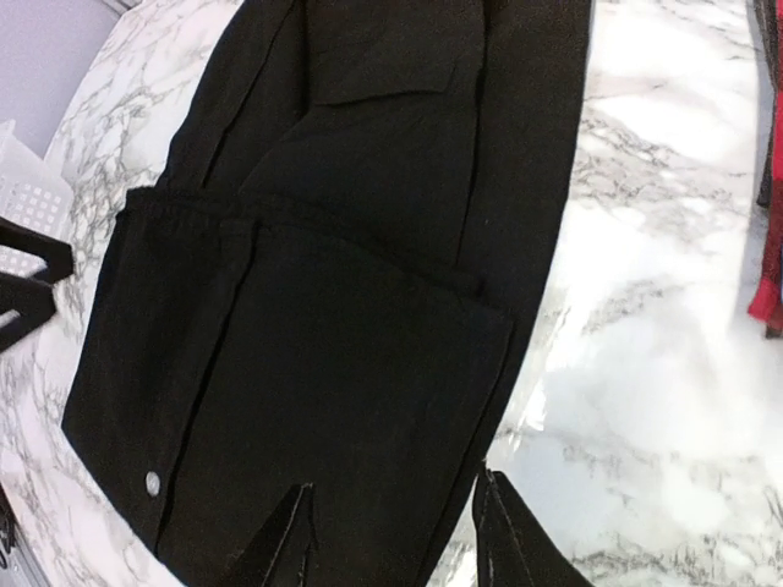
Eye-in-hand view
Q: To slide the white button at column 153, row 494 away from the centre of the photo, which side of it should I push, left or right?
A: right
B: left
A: A
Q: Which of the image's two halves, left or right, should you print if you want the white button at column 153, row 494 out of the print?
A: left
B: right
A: B
